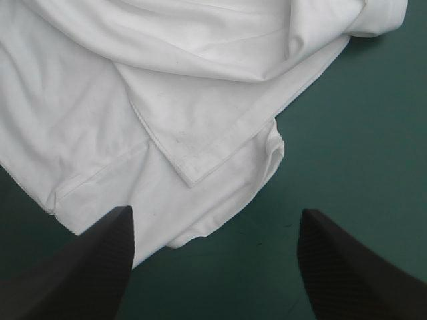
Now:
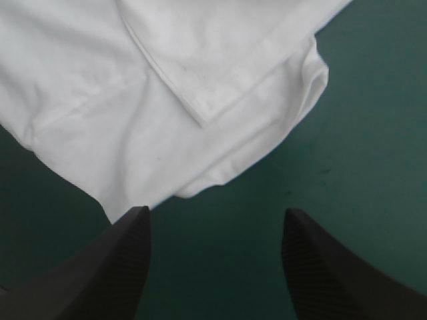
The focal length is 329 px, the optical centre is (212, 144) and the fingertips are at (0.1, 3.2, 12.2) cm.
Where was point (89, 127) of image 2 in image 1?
[101, 191]
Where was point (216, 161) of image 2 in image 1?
[201, 215]
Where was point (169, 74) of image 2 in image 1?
[165, 145]
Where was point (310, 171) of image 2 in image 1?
[276, 225]
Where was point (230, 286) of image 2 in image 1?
out of view
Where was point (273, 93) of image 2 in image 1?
[245, 161]
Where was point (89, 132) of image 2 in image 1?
[101, 195]
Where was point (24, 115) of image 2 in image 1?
[48, 185]
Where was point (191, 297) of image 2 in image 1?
out of view
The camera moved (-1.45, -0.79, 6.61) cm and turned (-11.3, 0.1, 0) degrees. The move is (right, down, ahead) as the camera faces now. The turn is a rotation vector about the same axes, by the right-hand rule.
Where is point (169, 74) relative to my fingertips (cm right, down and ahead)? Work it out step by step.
Same point in image 1: (165, 145)
Lens distortion: small
With the camera's turn undone = (165, 145) rotated by (11.3, -0.1, 0) degrees = (164, 79)
Parallax in x = 164 - 169 = -5 px, too small to triangulate
Depth ≈ 26.1 cm
Right of the camera = (x - centre x) × depth / focal length = (169 - 212) × 26.1 / 329 = -3.4 cm
Down from the camera = (y - centre y) × depth / focal length = (74 - 144) × 26.1 / 329 = -5.6 cm
From the fingertips = (right, down, depth) - fingertips = (-3.4, -5.6, 26.1) - (0.1, 3.2, 12.2) = (-3.5, -8.8, 13.9) cm
If I closed now, would that point be between the fingertips? no
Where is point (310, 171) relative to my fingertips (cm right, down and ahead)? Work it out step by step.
Same point in image 1: (276, 225)
Lens distortion: small
With the camera's turn undone = (276, 225) rotated by (11.3, -0.1, 0) degrees = (274, 159)
Parallax in x = 274 - 310 = -36 px
Pixels from centre = 274 - 212 = 62 px
Depth = (focal length × move right - pixels from centre × move ahead) / parallax = (329 × (-1.45) - 62 × 6.61) / (-36) = (-477.05 - 409.82) / (-36) = -886.87 / (-36) = 24.6 cm
Right of the camera = (x - centre x) × depth / focal length = (310 - 212) × 24.6 / 329 = 7.3 cm
Down from the camera = (y - centre y) × depth / focal length = (171 - 144) × 24.6 / 329 = 2.0 cm
From the fingertips = (right, down, depth) - fingertips = (7.3, 2.0, 24.6) - (0.1, 3.2, 12.2) = (7.2, -1.2, 12.4) cm
If I closed now, would that point be between the fingertips? no
